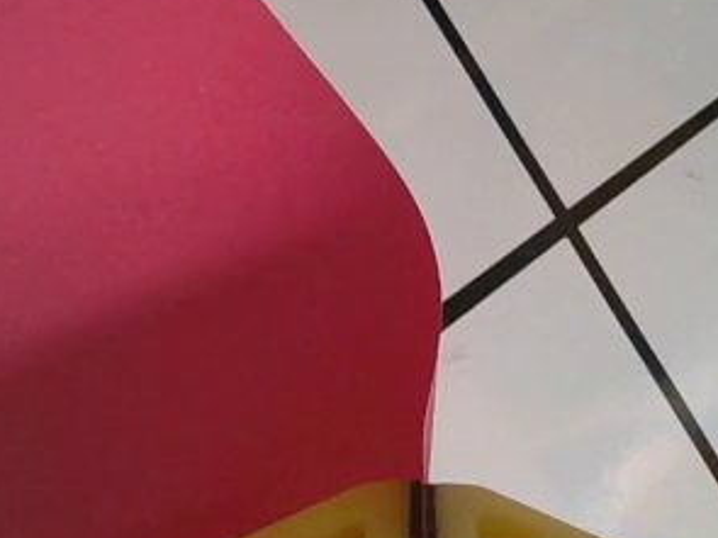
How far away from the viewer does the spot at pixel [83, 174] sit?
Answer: 0.129 meters
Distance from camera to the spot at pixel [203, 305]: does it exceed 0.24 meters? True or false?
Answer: false
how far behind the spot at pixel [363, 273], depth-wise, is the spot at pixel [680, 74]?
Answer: 0.073 meters
